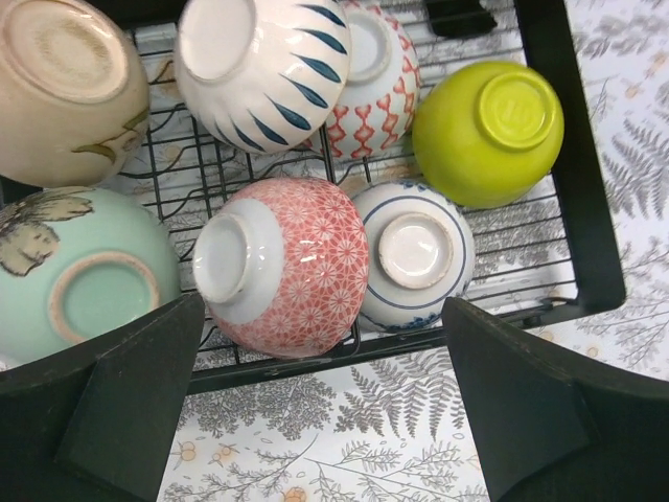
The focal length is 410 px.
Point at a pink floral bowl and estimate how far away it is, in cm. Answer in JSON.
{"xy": [282, 256], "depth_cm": 20.5}
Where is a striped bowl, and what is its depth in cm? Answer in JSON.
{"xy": [261, 65], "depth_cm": 20.6}
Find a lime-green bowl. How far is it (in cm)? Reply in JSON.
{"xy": [488, 128], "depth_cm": 26.4}
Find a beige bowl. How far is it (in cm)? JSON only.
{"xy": [73, 75], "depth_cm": 21.3}
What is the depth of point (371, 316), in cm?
27.7
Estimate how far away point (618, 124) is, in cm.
35.7
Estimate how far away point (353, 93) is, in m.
0.265
